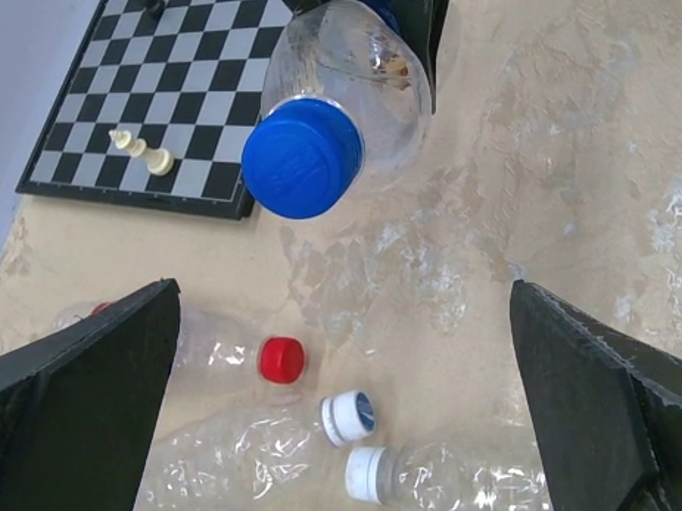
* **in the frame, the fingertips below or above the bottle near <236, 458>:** above
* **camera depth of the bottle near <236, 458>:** 362 millimetres
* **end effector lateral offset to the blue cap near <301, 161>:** 12 millimetres left
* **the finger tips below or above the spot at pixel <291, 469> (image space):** above
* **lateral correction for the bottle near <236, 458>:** left
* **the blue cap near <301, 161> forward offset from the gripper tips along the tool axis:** 35 millimetres
